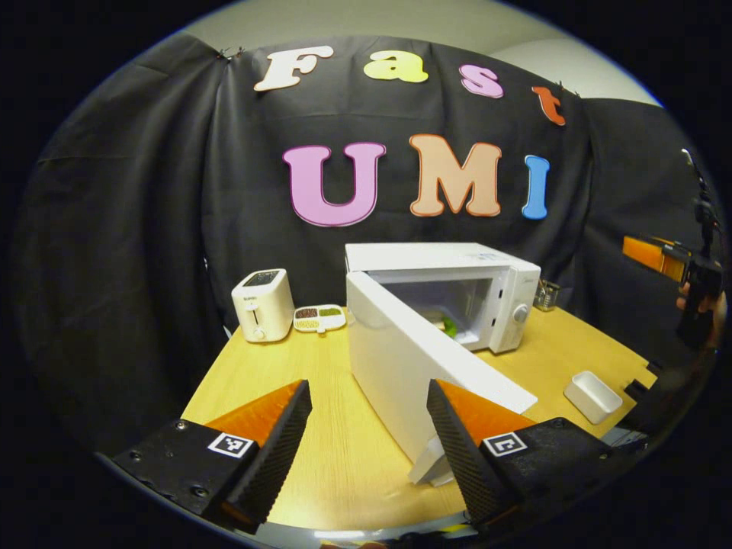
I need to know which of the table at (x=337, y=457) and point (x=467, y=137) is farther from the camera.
point (x=467, y=137)

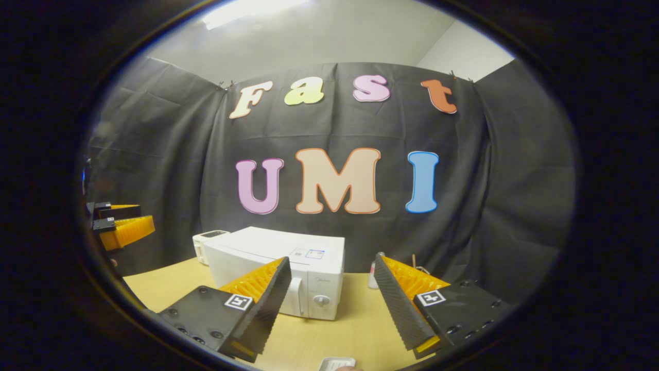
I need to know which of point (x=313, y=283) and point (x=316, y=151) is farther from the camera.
point (x=316, y=151)

